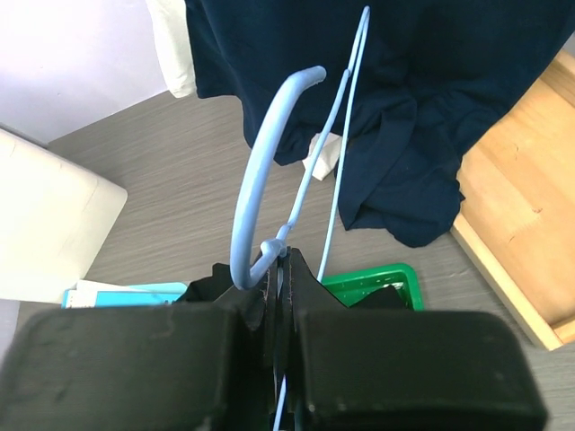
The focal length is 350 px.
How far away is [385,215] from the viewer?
0.489 m

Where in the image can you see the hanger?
(256,171)

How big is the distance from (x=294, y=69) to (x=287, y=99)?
271 millimetres

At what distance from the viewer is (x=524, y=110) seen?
484 mm

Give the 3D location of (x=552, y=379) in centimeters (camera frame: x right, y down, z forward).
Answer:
(30.0, 18.6, 39.5)

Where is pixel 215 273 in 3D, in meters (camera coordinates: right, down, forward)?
(-0.108, 0.086, 0.519)

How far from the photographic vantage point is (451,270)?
1.534 feet

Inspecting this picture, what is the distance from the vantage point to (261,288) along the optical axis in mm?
97

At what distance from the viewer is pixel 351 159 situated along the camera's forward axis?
0.456 metres

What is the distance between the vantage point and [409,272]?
0.429 meters

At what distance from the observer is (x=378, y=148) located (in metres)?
0.439

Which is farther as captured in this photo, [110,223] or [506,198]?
[110,223]

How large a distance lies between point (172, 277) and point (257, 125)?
37.6 centimetres

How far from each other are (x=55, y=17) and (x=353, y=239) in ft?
2.166

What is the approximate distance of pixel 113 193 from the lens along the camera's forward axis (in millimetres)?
725

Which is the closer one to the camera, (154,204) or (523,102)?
(523,102)

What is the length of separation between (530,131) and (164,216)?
2.067 feet

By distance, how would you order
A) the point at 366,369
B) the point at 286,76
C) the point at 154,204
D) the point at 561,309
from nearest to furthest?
the point at 366,369 < the point at 286,76 < the point at 561,309 < the point at 154,204
